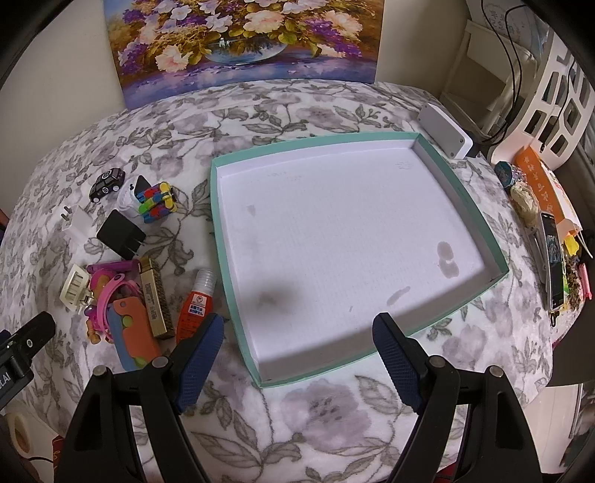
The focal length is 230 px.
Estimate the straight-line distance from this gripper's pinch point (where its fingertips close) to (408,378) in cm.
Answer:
7.3

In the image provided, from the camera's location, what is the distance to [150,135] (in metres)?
0.283

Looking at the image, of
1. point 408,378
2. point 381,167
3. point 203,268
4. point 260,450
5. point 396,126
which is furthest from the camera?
point 396,126

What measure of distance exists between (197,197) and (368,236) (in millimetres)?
194

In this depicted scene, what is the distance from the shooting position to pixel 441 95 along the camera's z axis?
435 mm

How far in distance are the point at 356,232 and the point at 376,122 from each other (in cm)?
22.7

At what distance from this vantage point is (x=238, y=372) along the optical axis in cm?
16.9

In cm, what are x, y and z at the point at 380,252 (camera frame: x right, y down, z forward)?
(8.2, -0.3, 21.4)

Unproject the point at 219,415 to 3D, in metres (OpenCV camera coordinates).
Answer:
(-0.064, 0.135, 0.151)

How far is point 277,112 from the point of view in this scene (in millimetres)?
313

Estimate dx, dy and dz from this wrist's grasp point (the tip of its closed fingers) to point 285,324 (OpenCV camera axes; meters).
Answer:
(-0.010, 0.021, 0.056)

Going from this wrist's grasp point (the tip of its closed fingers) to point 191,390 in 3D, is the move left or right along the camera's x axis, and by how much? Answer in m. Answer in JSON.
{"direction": "left", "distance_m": 0.040}

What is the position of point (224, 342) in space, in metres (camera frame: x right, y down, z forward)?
(-0.061, 0.074, 0.180)

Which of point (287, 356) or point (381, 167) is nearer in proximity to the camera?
point (287, 356)

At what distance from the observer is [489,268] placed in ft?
0.675

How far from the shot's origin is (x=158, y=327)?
16.3cm

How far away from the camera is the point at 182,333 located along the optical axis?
0.531 feet

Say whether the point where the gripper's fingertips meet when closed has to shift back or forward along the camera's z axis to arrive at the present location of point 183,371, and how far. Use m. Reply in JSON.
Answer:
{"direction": "back", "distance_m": 0.063}

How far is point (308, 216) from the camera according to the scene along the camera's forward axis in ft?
0.751

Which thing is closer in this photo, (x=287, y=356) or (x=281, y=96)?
(x=287, y=356)

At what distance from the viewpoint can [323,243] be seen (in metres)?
0.217

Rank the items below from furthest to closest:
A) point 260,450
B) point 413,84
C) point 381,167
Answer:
point 413,84
point 381,167
point 260,450

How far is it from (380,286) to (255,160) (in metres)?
0.192

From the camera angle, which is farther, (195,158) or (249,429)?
(195,158)

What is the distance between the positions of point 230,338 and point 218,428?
85 mm

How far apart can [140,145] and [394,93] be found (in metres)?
0.511

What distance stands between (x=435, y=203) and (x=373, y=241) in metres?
0.114
